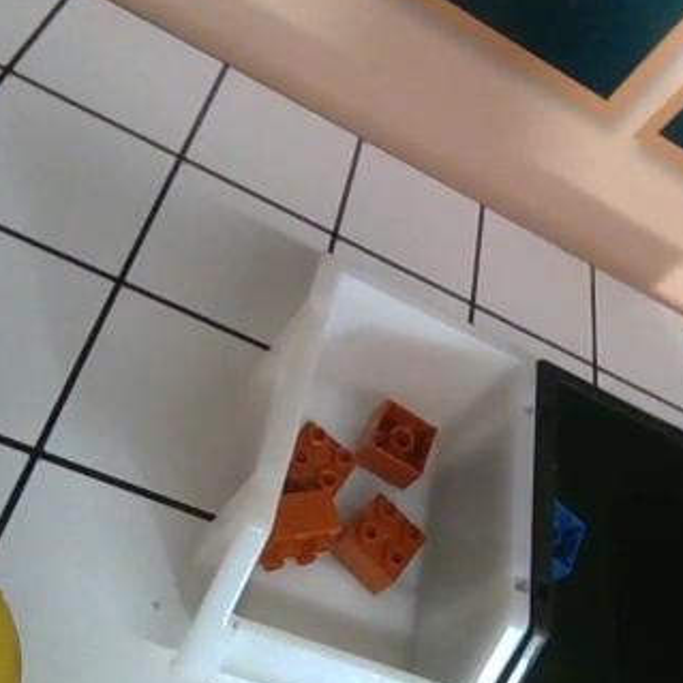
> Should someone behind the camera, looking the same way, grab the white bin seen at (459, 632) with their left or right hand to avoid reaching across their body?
right
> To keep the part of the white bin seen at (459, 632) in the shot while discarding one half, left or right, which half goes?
left
